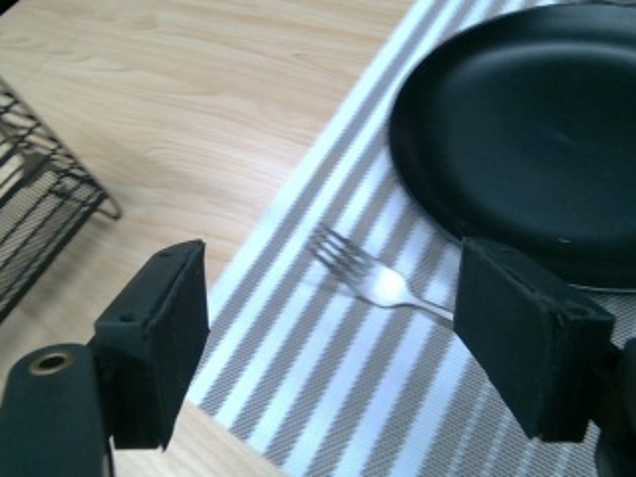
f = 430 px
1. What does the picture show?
A robot gripper is over a striped placemat holding a fork and a black plate, with a black wire basket to the left on a wooden surface.
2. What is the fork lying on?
The fork is on the striped placemat.
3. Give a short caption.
Gripper above a table setting
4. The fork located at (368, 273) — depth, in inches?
10.0 inches
